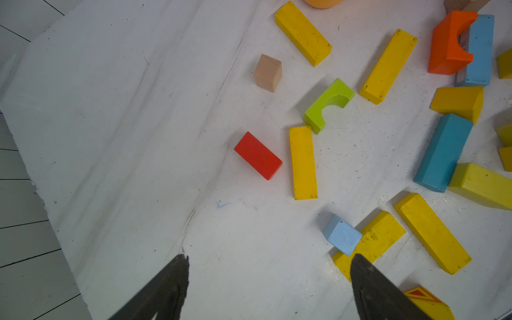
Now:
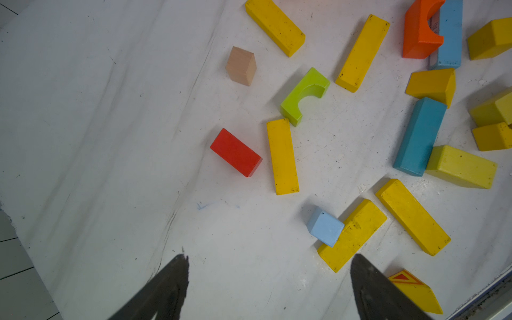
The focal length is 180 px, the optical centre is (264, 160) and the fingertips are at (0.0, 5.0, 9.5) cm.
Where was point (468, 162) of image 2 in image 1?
[493, 182]
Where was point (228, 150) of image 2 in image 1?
[250, 153]
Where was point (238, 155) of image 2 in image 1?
[260, 158]
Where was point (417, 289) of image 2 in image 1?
[435, 306]
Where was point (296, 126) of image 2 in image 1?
[317, 133]
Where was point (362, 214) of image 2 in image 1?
[380, 226]
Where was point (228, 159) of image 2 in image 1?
[250, 161]
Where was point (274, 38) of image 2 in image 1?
[301, 47]
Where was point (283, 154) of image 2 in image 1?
[303, 160]
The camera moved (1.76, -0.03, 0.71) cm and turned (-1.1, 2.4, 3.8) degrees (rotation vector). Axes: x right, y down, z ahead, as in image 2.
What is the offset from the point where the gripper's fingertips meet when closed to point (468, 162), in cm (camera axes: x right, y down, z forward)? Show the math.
Same point in image 1: (493, 182)
Lens distortion: small
With the camera's turn undone = (493, 182) rotated by (1.1, -2.4, -3.8) degrees = (475, 163)
Shift in x = 475 - 468 = 7 px, too small to triangulate
Estimated depth ≈ 20.3 cm
Right of the camera = (x - centre x) * depth / focal length = (468 - 264) * 20.3 / 180 = 23.0 cm
Down from the camera = (y - centre y) * depth / focal length = (162 - 160) * 20.3 / 180 = 0.2 cm
Offset = (right, down, depth) - fingertips = (23.0, 0.2, 20.3) - (0.0, 5.0, 9.5) = (23.0, -4.8, 10.8) cm
Between the fingers? no
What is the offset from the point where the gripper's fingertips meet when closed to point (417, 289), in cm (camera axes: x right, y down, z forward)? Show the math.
Same point in image 1: (435, 306)
Lens distortion: small
With the camera's turn undone = (435, 306) rotated by (1.1, -2.4, -3.8) degrees = (427, 284)
Shift in x = 427 - 417 = 10 px
Pixels from centre = 427 - 264 = 163 px
Depth = (focal length * move right - pixels from centre * move ahead) / shift = (180 * 1.76 - 163 * 0.71) / 10 = (316.8 - 115.73) / 10 = 201.07 / 10 = 20.1 cm
Right of the camera ≈ 17.2 cm
Down from the camera ≈ 13.5 cm
Offset = (right, down, depth) - fingertips = (17.2, 13.5, 20.1) - (0.0, 5.0, 9.5) = (17.2, 8.5, 10.6) cm
Between the fingers? no
